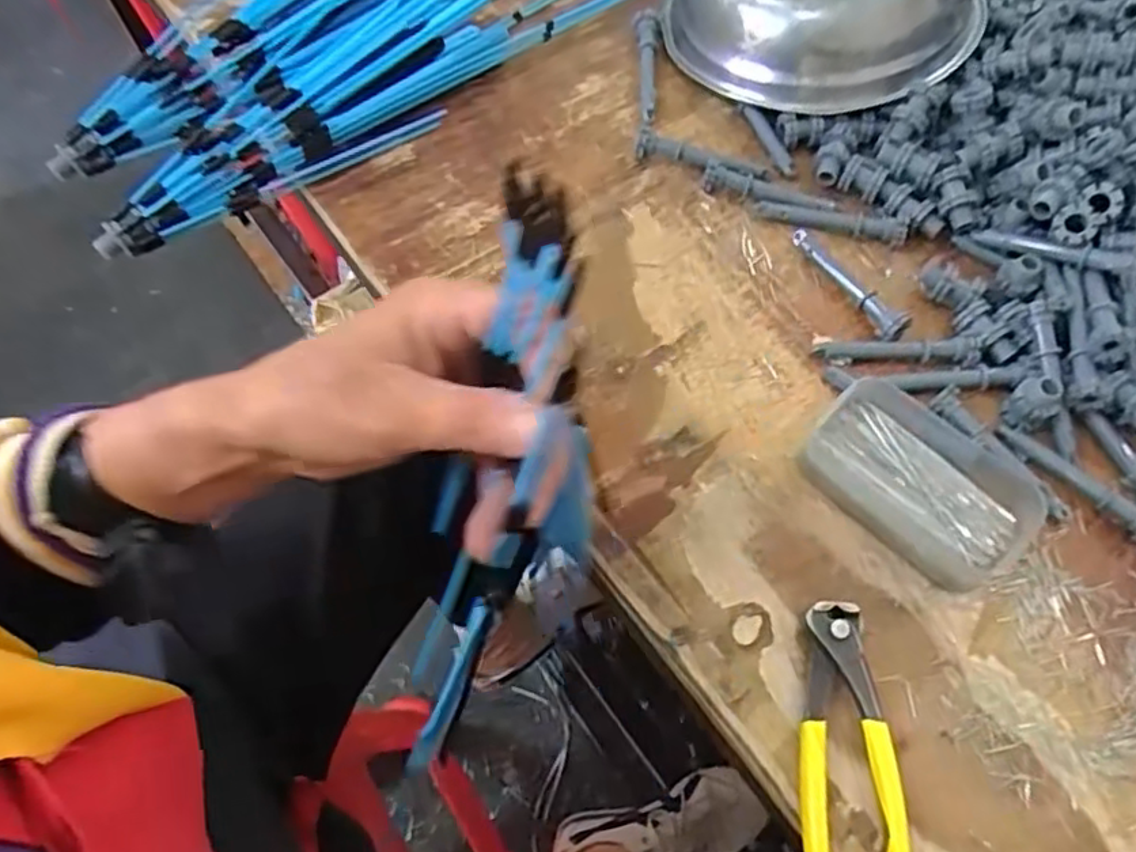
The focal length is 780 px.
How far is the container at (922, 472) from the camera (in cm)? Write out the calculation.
Opposite edges: (828, 411), (1021, 556)
Physical size ≈ 13.3 cm
Size in pixels = √((1021 − 828)² + (556 − 411)²) = 241 px
Depth = focal length × physical size / size in pixels = 780 × 13.3 / 241 = 43.0 cm
